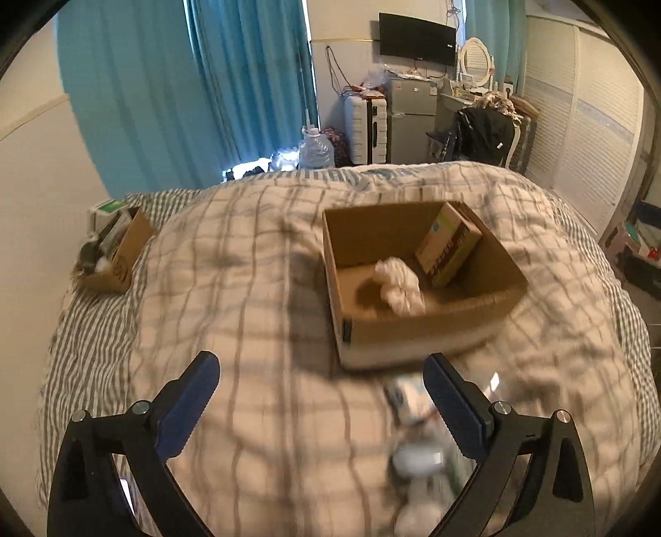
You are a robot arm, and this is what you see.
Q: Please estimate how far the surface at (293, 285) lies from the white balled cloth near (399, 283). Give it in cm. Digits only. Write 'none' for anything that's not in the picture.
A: 14.4
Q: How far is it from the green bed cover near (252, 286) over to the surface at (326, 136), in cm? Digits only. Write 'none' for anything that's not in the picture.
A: none
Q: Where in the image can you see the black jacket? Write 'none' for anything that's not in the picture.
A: (486, 134)
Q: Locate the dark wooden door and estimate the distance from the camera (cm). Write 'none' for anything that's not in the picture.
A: none
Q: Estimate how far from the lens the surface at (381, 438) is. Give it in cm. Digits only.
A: 20.4
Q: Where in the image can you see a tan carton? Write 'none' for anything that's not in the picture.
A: (448, 244)
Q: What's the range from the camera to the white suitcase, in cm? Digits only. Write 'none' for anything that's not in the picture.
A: 165.9
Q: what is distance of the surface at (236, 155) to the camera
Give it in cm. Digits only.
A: 203.1
